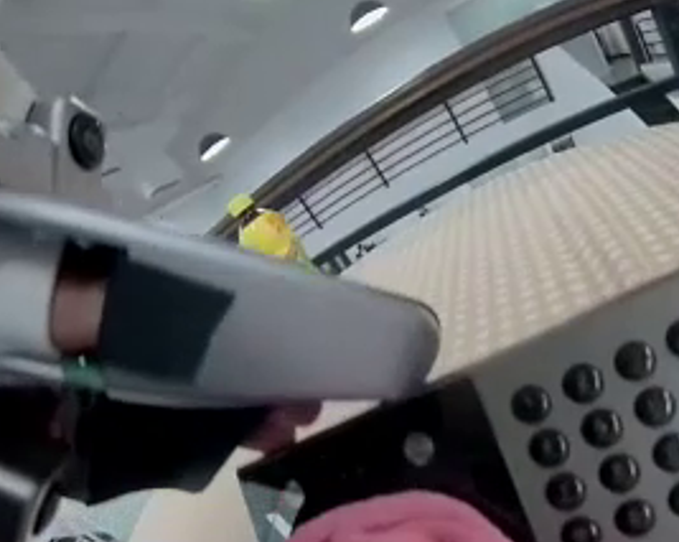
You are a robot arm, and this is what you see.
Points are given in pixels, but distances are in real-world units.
The estimated distance from the spot at pixel column 270, row 62 to the spot at pixel column 659, row 215 is 6.83 metres.
The distance of the spot at pixel column 225, row 146 from the spot at pixel column 652, row 461 is about 7.73 metres.
For the spot at pixel column 222, row 54 versus the spot at pixel column 225, row 146, closer to the camera is the spot at pixel column 222, row 54.
